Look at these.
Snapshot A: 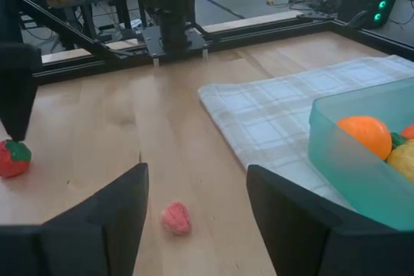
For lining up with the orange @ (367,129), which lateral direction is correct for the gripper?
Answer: Right
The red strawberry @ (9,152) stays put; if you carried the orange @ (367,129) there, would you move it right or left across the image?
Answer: Left
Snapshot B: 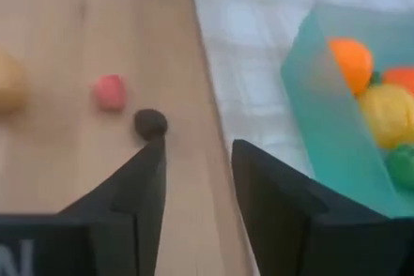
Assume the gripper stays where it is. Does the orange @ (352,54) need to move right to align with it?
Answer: Nope
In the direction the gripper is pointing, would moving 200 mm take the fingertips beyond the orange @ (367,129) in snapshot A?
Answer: Yep
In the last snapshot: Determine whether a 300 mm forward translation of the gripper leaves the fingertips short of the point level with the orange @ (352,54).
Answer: Nope
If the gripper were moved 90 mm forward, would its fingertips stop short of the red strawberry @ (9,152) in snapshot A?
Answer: Yep
